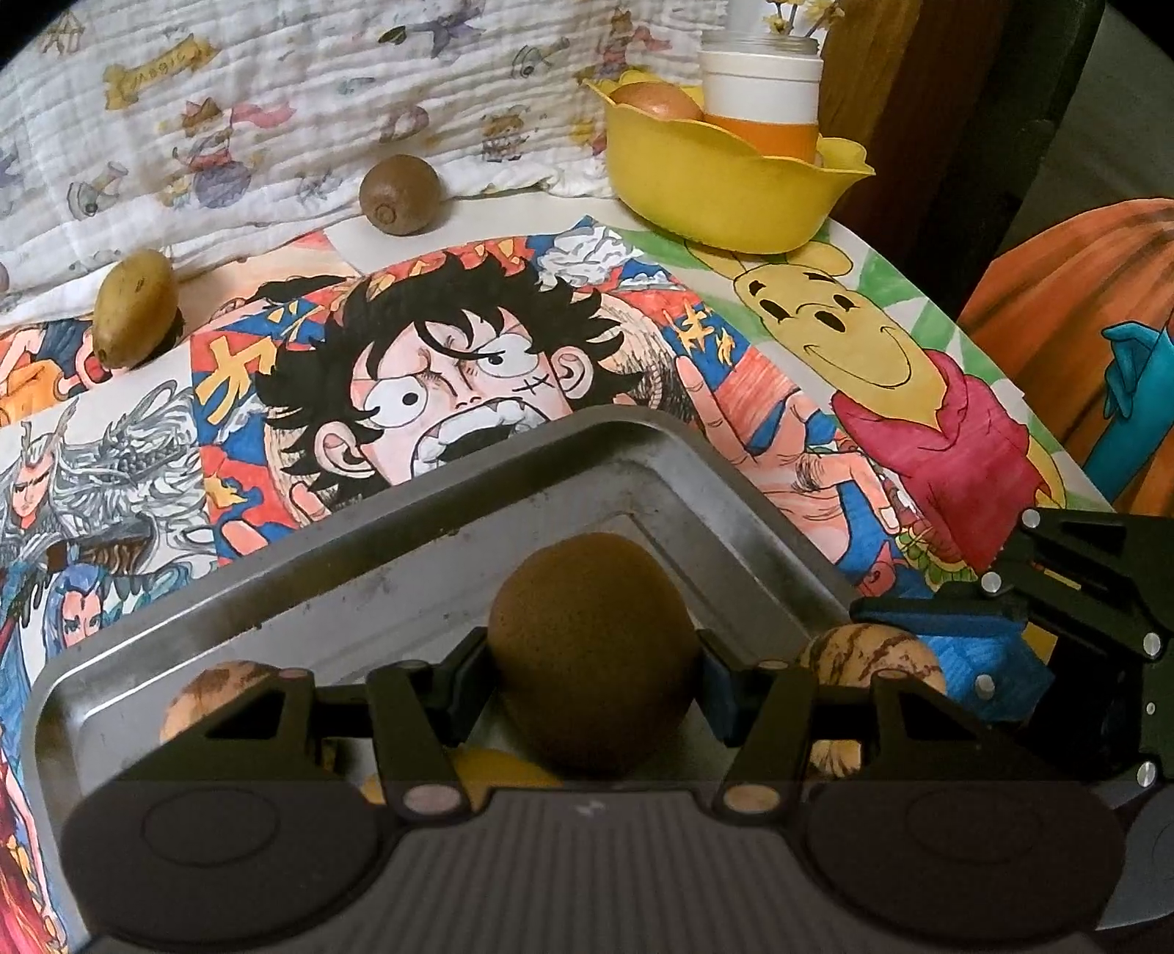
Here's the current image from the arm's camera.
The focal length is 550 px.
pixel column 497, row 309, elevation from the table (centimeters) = 0.0
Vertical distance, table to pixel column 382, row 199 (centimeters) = 2.9
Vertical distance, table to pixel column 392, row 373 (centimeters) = 0.0
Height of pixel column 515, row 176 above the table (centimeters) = 1.5
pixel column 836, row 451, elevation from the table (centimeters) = 1.5
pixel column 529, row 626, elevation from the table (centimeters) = 4.2
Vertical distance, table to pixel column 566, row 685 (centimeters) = 4.3
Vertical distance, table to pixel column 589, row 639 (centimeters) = 4.8
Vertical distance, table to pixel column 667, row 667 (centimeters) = 4.5
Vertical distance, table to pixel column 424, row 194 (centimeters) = 2.5
